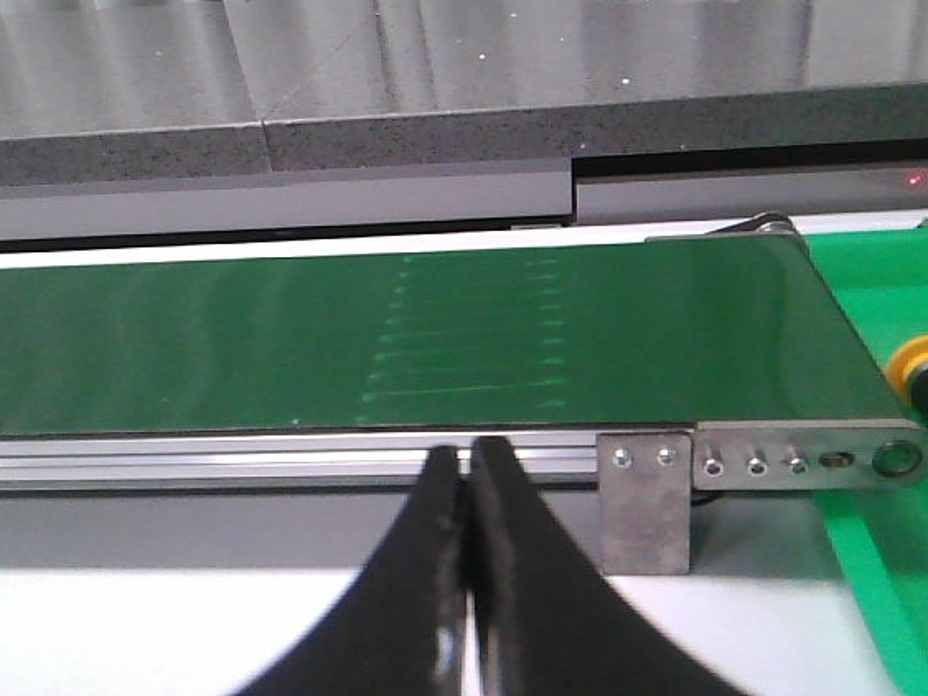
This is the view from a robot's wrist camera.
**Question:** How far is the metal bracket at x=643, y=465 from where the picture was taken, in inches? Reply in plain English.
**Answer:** Looking through the camera, the metal bracket at x=643, y=465 is about 11.5 inches away.

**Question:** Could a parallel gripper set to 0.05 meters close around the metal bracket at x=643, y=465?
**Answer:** yes

